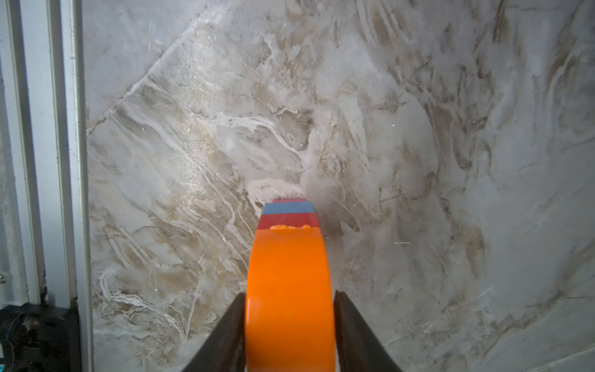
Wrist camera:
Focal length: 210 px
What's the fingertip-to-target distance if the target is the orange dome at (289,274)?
Around 2.1 cm, I'd say.
